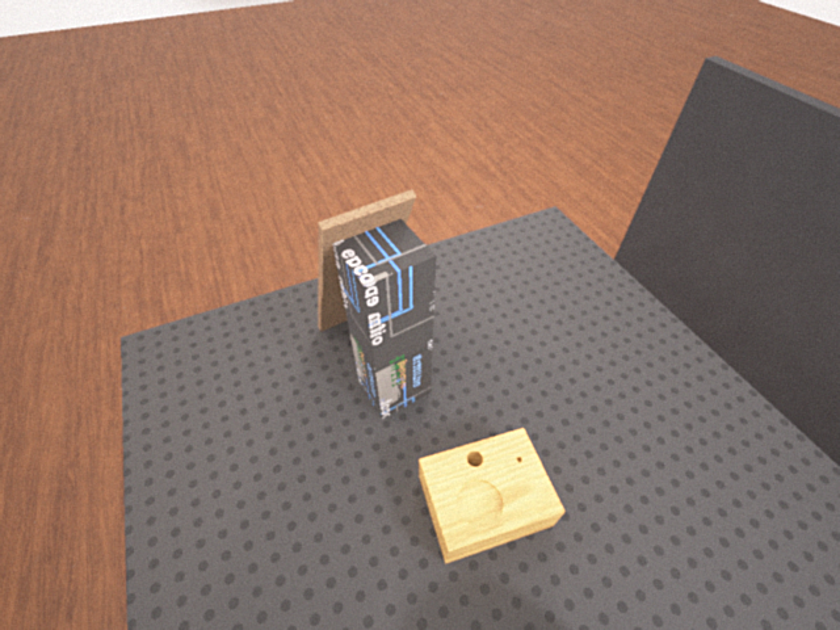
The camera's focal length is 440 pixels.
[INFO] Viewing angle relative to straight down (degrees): 40 degrees
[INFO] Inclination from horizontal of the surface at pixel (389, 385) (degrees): 90 degrees
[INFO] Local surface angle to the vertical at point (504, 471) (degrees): 90 degrees
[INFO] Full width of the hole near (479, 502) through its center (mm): 36 millimeters
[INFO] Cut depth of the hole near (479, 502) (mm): 4 millimeters
